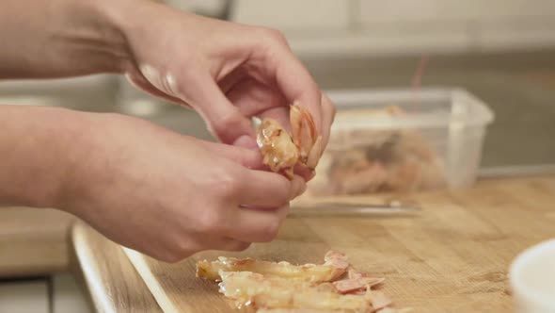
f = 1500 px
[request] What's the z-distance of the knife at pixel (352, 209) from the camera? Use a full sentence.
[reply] From the viewpoint of this photo, the knife at pixel (352, 209) is 104.1 centimetres away.
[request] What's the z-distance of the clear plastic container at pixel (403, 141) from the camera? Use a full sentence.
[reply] From the viewpoint of this photo, the clear plastic container at pixel (403, 141) is 111.8 centimetres away.
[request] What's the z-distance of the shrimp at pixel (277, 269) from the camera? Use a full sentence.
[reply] From the viewpoint of this photo, the shrimp at pixel (277, 269) is 88.6 centimetres away.
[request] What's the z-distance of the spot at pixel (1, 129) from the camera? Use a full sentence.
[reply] From the viewpoint of this photo, the spot at pixel (1, 129) is 81.5 centimetres away.
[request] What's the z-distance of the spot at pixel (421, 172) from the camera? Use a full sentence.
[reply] From the viewpoint of this photo, the spot at pixel (421, 172) is 111.6 centimetres away.
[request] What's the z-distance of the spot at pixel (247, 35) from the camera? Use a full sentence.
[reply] From the viewpoint of this photo, the spot at pixel (247, 35) is 92.7 centimetres away.
